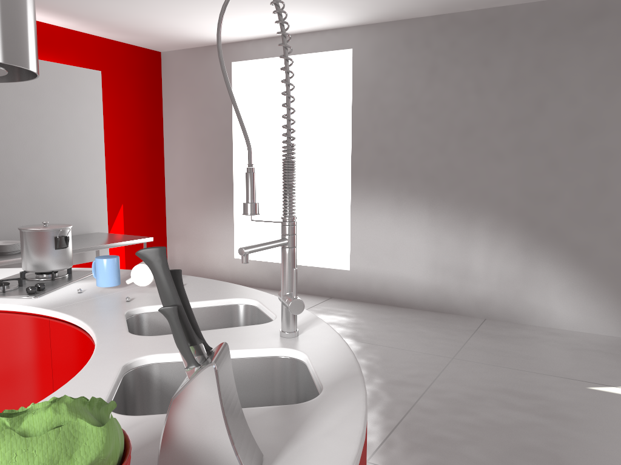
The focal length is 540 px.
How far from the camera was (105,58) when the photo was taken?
18.0 ft

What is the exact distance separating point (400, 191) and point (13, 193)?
3.31m

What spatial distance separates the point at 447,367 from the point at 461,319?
119cm

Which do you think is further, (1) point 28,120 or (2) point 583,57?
(1) point 28,120

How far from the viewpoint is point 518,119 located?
4.36 meters

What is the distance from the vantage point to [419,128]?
4.77 meters

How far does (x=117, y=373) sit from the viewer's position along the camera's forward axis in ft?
3.75

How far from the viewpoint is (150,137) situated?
608 centimetres

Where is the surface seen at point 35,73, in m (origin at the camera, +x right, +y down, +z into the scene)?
(-1.06, -0.61, 2.07)

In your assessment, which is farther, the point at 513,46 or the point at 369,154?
the point at 369,154

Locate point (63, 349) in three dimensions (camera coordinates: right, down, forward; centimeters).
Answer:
(-74, 35, 162)

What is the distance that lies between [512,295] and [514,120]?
4.77ft

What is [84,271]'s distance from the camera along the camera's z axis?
2204mm

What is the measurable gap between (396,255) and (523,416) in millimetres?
2306

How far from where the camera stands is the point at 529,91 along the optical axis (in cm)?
430

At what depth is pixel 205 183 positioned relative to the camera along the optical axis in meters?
6.03

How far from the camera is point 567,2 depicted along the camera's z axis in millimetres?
4110

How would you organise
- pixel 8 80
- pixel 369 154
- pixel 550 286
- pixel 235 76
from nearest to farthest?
pixel 8 80 → pixel 550 286 → pixel 369 154 → pixel 235 76

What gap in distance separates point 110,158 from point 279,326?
471cm

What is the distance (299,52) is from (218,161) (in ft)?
4.87

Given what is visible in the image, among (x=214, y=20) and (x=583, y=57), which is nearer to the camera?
(x=583, y=57)

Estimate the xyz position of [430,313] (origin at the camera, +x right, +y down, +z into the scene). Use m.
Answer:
(1.08, 0.73, 4.82)

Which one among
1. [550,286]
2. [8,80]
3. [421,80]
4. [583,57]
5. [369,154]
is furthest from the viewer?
[369,154]
